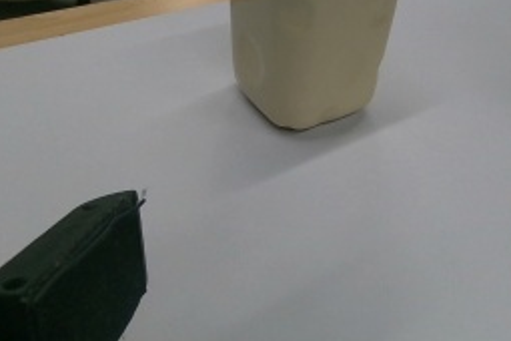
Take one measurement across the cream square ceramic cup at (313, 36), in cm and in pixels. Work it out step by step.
Physical size ≈ 9.4 cm
Endpoints: (233, 36), (387, 36)
Apparent size = 387 − 233 = 154 px
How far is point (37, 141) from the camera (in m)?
0.263
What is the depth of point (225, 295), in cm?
19.8
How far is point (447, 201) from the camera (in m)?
0.249
